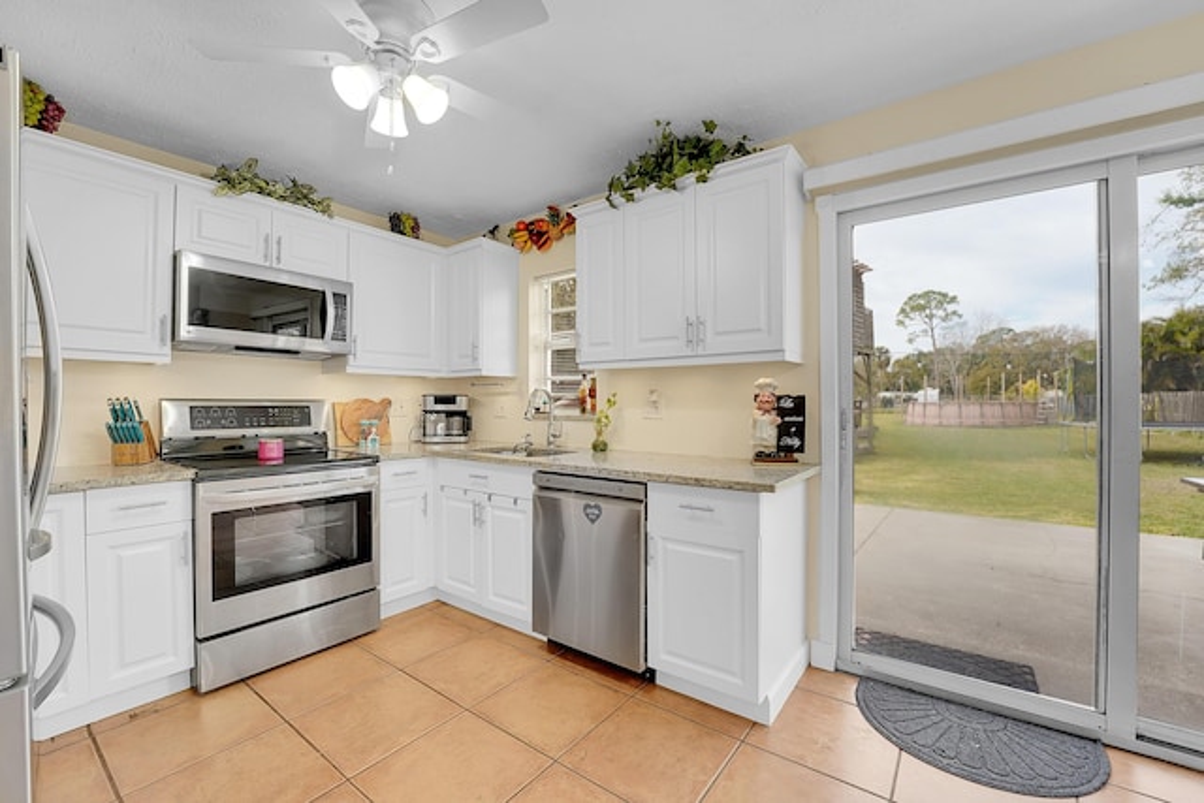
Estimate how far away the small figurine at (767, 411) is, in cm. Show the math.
Edge pixels: (765, 377), (765, 452)
Actual span ≈ 35.1 cm
Span in the image = 452 - 377 = 75 px
Focal length ≈ 530 px
Depth = focal length * actual span / span in the image = 530 * 35.1 / 75 = 248.0 cm
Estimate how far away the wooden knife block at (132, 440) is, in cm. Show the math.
Edge pixels: (110, 446), (156, 446)
Actual span ≈ 21.3 cm
Span in the image = 156 - 110 = 46 px
Depth = focal length * actual span / span in the image = 530 * 21.3 / 46 = 245.4 cm
